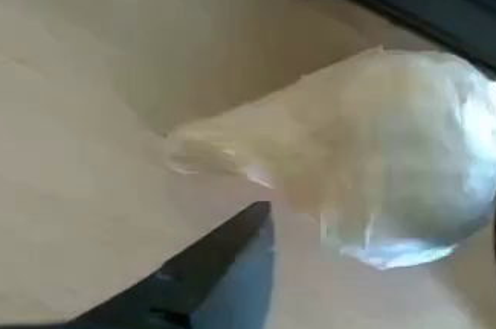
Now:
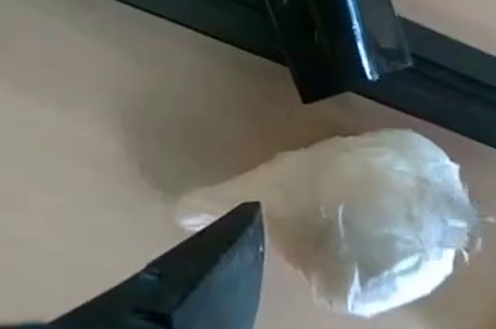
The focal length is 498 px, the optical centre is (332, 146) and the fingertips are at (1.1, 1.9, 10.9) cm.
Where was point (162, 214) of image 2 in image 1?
[154, 148]
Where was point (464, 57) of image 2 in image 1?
out of view
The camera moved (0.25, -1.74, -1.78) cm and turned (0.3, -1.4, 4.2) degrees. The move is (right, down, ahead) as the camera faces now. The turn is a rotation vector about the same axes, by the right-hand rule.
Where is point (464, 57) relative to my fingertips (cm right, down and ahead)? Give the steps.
Same point in image 1: out of view, so can't triangulate
Depth by eye ≈ 11.5 cm
Right of the camera = (x - centre x) * depth / focal length = (464 - 332) * 11.5 / 498 = 3.0 cm
Down from the camera = (y - centre y) * depth / focal length = (57 - 146) * 11.5 / 498 = -2.1 cm
From the fingertips = (right, down, depth) - fingertips = (3.0, -2.1, 11.5) - (1.1, 1.9, 10.9) = (1.9, -4.0, 0.6) cm
Between the fingers? no
